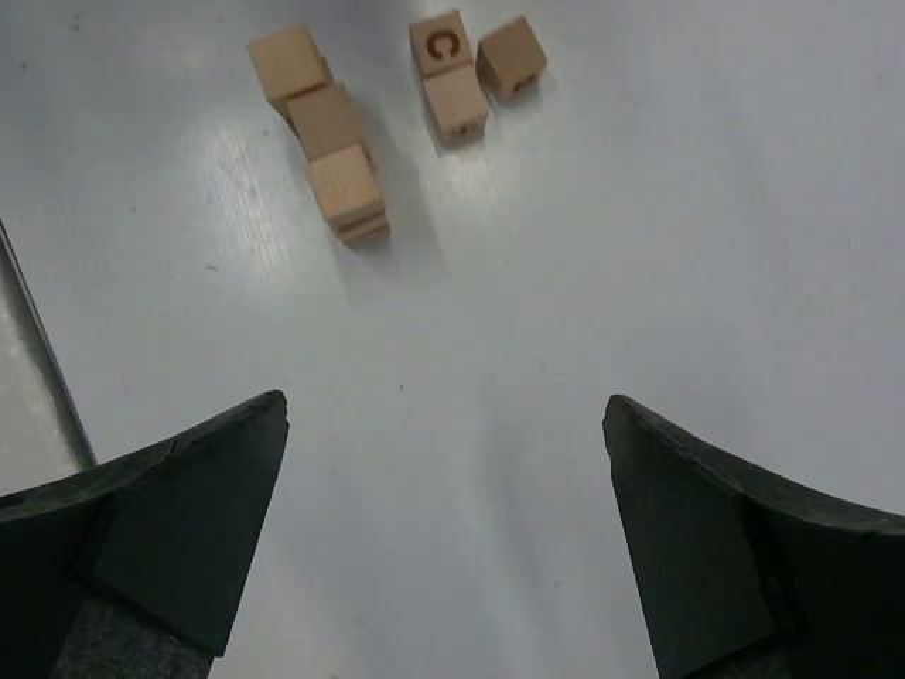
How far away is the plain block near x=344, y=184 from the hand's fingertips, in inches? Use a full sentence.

From the end effector fingertips to the plain block near x=344, y=184 it is 6.2 inches.

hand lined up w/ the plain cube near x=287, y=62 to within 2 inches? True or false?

false

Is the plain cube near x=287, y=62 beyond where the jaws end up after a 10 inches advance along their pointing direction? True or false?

false

